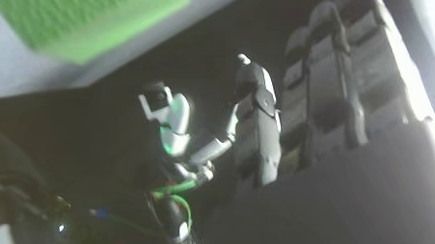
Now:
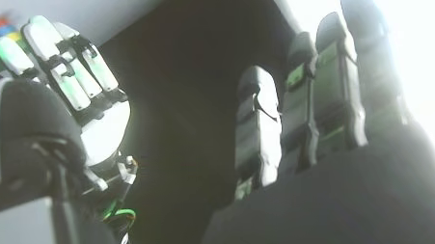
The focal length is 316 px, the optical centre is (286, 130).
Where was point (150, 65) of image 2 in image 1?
[255, 42]
